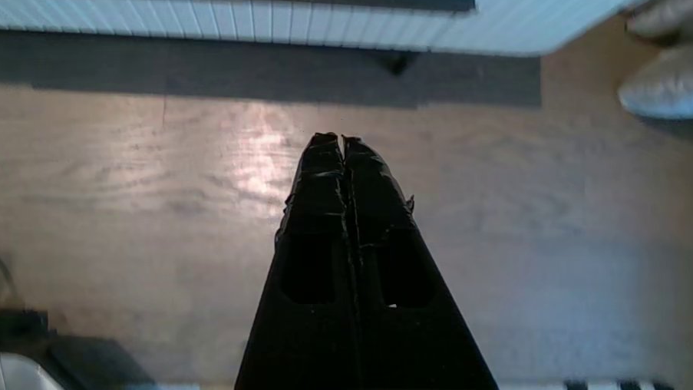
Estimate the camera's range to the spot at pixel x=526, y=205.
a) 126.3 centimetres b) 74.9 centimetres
b) 74.9 centimetres
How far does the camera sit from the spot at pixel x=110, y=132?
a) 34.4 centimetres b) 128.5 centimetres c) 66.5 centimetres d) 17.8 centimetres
c) 66.5 centimetres
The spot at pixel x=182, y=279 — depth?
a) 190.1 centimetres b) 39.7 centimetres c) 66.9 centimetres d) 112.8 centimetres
c) 66.9 centimetres
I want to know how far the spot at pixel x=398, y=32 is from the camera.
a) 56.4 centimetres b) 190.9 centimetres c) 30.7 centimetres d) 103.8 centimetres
a) 56.4 centimetres
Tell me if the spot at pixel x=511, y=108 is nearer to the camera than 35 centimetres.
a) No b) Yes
a) No
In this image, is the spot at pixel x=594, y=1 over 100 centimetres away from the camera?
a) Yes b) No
b) No
